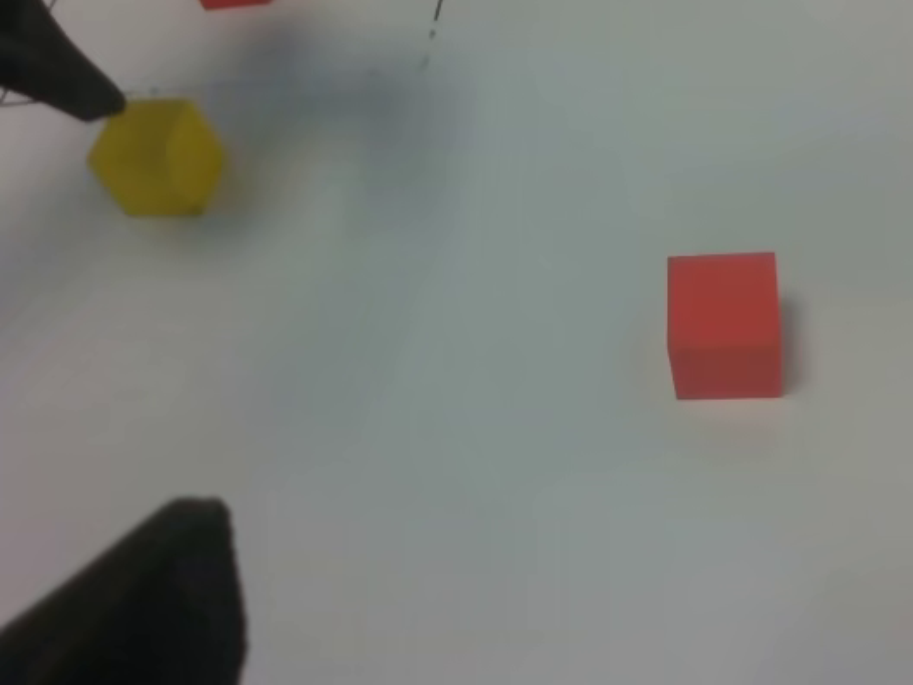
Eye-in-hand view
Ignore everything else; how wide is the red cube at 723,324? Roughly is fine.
4 centimetres

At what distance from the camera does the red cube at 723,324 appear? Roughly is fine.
37 centimetres

